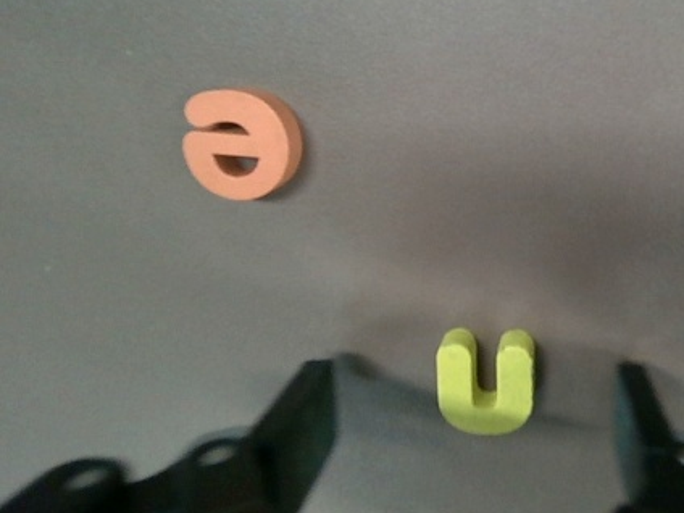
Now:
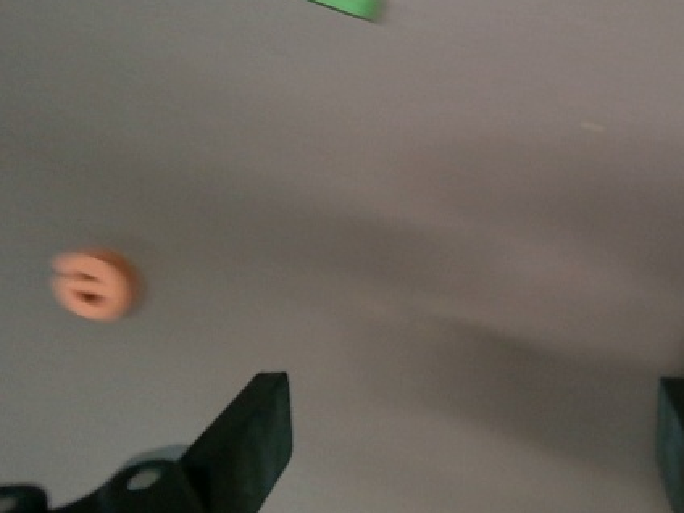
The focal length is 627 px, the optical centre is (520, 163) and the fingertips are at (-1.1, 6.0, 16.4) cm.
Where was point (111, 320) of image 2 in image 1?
[256, 200]
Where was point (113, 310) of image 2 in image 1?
[262, 183]
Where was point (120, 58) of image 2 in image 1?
out of view
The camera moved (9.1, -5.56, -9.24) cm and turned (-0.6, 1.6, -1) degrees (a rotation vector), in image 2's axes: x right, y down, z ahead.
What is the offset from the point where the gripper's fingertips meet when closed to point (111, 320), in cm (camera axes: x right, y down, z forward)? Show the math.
In image 1: (256, 200)
Lens distortion: small
Corrected for the turn = (256, 200) rotated by (0.6, -1.6, 1) degrees = (235, 189)
Shift in y = 189 - 320 = -131 px
Pixels from centre = 189 - 163 = 26 px
Depth = (focal length · move down - pixels from centre · move ahead) / shift = (627 · (-5.56) - 26 · (-9.24)) / (-131) = (-3486.12 - (-240.24)) / (-131) = -3245.88 / (-131) = 24.8 cm
Right of the camera ≈ -16.4 cm
Down from the camera ≈ 6.3 cm
From the fingertips = (right, down, depth) - fingertips = (-16.4, 6.3, 24.8) - (-1.1, 6.0, 16.4) = (-15.3, 0.3, 8.4) cm
Between the fingers? no
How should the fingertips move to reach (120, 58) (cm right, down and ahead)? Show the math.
In image 1: out of view, so can't triangulate
Depth ≈ 21.9 cm
Right of the camera ≈ -14.2 cm
Down from the camera ≈ -3.7 cm
From the fingertips = (right, down, depth) - fingertips = (-14.2, -3.7, 21.9) - (-1.1, 6.0, 16.4) = (-13.1, -9.7, 5.5) cm
Between the fingers? no
